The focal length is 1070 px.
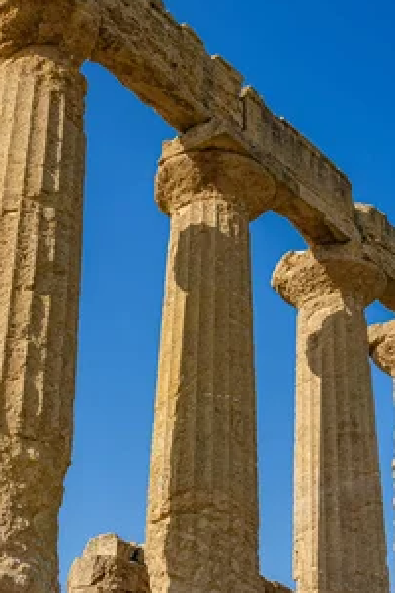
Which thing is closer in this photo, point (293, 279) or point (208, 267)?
point (208, 267)

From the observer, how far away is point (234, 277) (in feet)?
40.9

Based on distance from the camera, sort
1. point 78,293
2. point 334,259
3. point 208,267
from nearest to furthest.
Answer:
point 78,293 < point 208,267 < point 334,259

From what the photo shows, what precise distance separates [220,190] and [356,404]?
345 cm

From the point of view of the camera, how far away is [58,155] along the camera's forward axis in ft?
33.4

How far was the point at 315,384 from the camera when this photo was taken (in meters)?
14.4

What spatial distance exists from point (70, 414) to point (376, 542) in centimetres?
581

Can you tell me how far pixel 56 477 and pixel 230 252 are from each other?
15.1ft

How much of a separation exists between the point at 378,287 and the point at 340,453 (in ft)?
9.39

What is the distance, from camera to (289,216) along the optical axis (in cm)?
1478

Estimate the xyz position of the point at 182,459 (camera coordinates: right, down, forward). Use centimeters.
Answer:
(-16, 172, 1115)

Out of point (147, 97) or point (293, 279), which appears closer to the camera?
point (147, 97)

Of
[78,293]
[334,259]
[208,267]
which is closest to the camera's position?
[78,293]

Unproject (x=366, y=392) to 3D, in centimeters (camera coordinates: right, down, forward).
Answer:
(229, 130, 1441)

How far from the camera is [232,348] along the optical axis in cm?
1197

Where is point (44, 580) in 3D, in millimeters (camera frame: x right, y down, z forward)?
(-1200, 2219, 8233)

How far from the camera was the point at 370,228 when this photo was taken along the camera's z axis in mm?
16176

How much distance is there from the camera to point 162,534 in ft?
35.3

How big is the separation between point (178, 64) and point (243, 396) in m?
4.11

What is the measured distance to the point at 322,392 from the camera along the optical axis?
14265mm

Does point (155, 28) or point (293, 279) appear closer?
point (155, 28)

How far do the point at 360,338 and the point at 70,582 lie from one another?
5.13 metres

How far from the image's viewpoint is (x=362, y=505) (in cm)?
1354
